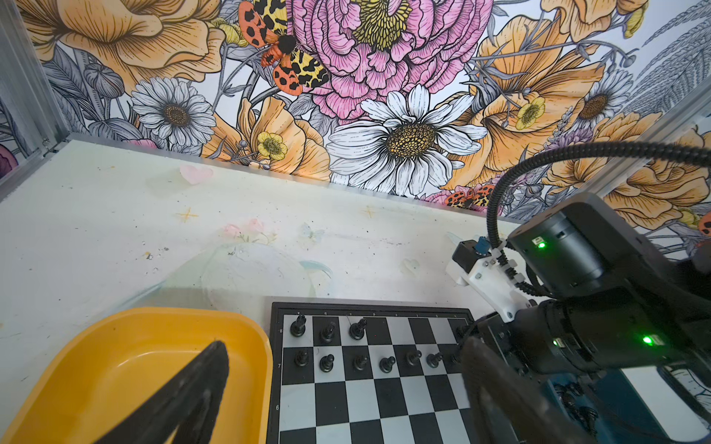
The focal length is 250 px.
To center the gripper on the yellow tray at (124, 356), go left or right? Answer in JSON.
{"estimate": "left"}
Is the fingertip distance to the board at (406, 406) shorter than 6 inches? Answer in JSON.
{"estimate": false}
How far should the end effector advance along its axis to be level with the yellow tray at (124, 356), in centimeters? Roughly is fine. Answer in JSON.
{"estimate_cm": 10}
